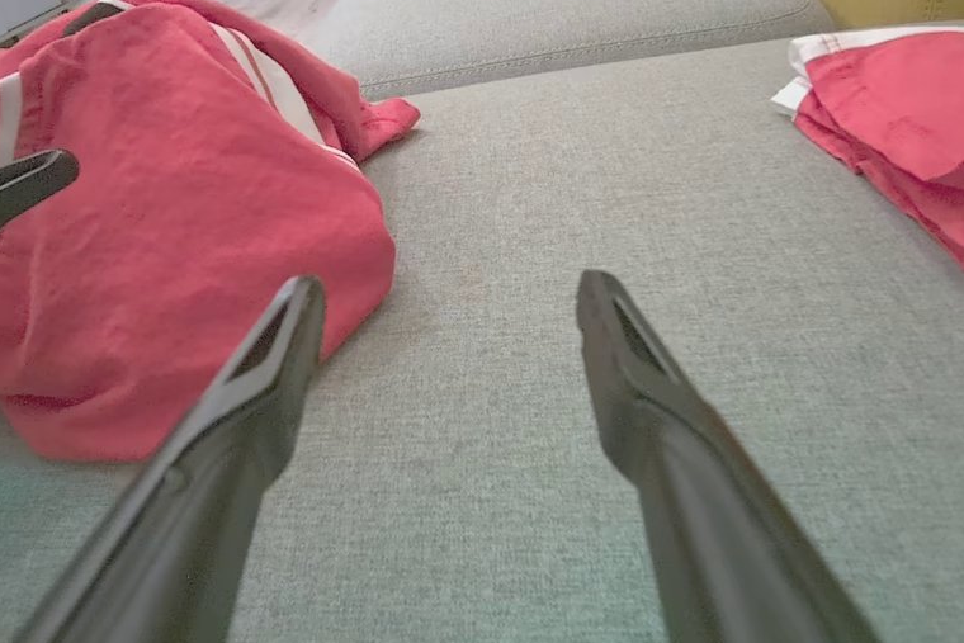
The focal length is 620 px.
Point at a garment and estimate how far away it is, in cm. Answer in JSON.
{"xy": [88, 317], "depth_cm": 18.6}
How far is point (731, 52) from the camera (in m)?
0.399
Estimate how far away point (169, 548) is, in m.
0.062
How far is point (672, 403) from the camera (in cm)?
7.8
